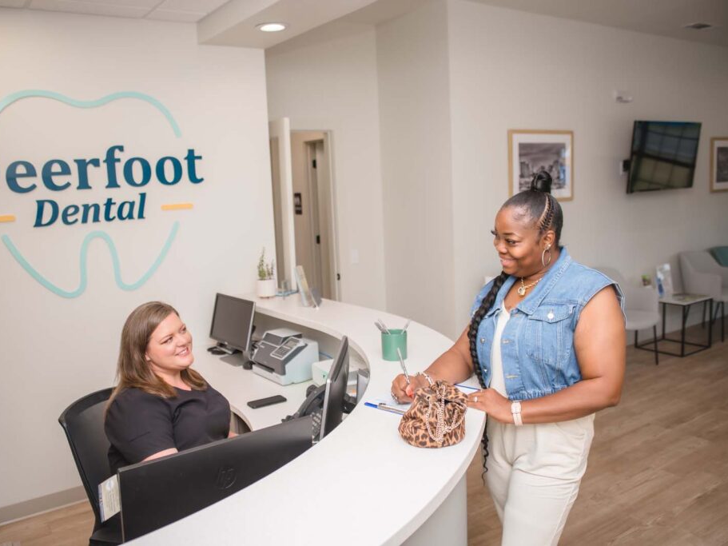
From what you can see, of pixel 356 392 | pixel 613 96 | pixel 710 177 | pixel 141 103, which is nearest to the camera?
pixel 356 392

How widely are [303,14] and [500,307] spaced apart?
2.22 metres

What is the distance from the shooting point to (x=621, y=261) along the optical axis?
20.7ft

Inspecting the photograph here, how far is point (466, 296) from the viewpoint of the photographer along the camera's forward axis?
5.16m

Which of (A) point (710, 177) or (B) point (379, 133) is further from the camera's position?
(A) point (710, 177)

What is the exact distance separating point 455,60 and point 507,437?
3646 mm

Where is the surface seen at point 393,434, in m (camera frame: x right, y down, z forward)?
(0.08, 0.46, 1.77)

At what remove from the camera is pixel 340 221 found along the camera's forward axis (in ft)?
17.8

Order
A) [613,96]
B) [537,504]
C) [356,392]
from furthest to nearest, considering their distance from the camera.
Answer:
[613,96] → [356,392] → [537,504]

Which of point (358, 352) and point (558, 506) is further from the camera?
point (358, 352)

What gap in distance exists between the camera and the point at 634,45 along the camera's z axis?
616 centimetres

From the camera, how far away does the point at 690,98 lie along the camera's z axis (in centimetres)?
675

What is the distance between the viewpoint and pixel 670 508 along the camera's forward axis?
329cm

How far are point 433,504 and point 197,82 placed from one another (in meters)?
3.33

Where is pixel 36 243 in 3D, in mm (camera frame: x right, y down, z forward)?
(-1854, -167, 3493)

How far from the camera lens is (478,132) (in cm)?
502

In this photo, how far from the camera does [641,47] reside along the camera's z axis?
622 centimetres

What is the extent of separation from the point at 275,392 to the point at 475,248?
8.28ft

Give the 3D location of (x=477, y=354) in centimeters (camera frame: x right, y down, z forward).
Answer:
(36, 26, 196)

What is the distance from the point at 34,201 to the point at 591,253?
4.76 m

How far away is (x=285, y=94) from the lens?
16.6 ft

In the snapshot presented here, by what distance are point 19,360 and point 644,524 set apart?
3.46 metres

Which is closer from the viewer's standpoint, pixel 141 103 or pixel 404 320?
pixel 404 320
